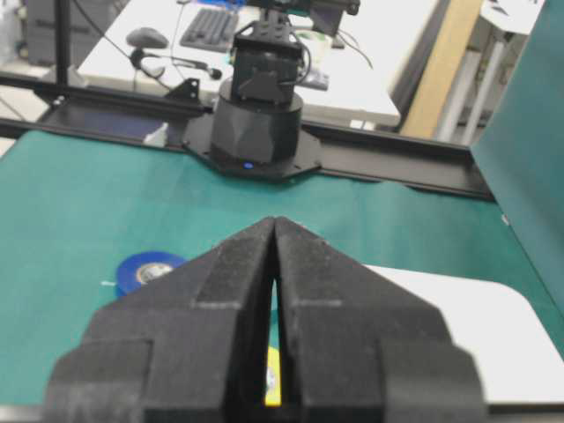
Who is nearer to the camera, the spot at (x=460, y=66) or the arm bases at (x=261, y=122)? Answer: arm bases at (x=261, y=122)
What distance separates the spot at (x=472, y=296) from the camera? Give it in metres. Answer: 0.582
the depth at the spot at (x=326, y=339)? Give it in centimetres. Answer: 7.2
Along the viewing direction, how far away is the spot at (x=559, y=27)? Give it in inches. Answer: 29.0
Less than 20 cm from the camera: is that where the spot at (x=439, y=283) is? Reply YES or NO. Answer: NO
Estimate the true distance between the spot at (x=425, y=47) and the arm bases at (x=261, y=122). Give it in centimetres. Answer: 168.4
